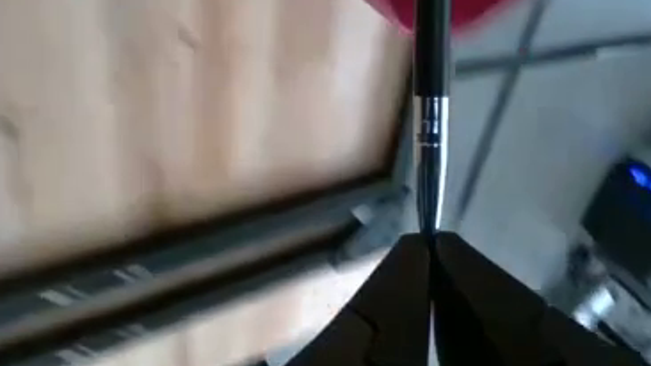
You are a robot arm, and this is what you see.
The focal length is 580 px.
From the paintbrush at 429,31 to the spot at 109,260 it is 0.295 meters.
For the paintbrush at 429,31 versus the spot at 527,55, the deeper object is the spot at 527,55.
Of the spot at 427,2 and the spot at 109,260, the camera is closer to the spot at 427,2.
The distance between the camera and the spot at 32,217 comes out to 0.310 meters.
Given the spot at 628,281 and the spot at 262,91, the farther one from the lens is the spot at 628,281.
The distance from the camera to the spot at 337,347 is 0.065 meters.
